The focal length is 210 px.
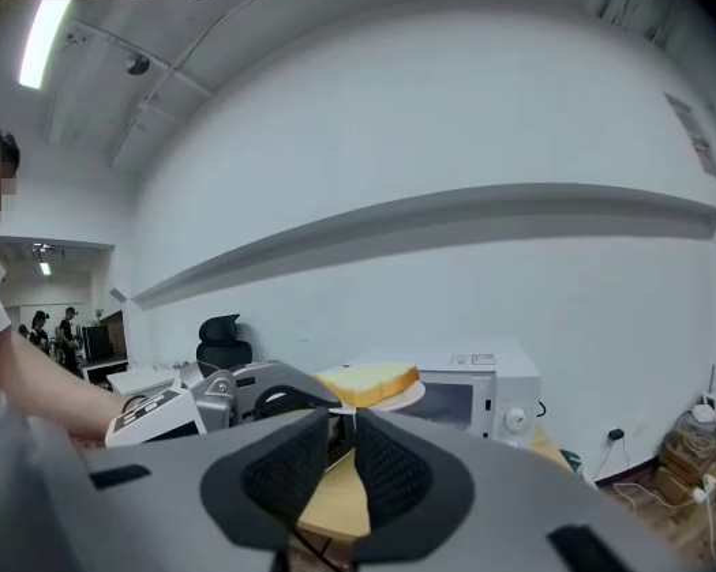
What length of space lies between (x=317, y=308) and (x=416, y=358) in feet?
2.00

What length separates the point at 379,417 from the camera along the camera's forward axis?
0.290ft

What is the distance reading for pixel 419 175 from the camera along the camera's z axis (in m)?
0.70

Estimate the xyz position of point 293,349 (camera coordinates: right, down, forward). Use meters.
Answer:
(-0.337, 0.332, 1.012)

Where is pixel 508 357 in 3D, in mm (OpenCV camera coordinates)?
(336, 150, 388)

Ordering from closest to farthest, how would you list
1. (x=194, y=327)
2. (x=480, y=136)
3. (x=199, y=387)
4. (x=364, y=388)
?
(x=199, y=387), (x=364, y=388), (x=480, y=136), (x=194, y=327)

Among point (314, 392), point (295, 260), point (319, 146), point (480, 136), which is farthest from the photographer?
point (295, 260)

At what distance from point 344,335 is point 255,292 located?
604 mm

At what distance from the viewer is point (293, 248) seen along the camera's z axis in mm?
1038

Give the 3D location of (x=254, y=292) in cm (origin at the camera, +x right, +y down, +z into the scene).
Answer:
(-60.8, 2.8, 111.9)

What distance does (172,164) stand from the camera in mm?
1378

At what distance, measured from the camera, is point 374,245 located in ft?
2.97

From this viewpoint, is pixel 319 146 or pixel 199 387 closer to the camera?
pixel 199 387

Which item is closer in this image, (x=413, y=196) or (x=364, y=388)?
(x=364, y=388)

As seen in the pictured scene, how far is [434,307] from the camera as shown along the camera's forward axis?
81.0cm

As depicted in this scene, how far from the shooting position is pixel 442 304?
0.80m

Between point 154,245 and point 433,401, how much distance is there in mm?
2357

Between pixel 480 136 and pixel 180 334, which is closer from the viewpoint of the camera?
pixel 480 136

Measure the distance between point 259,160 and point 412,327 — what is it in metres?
1.15

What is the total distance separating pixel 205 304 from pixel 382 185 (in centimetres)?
142.5

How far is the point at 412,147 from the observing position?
28.25 inches

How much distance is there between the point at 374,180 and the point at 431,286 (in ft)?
1.55

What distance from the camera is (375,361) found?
1.661 ft
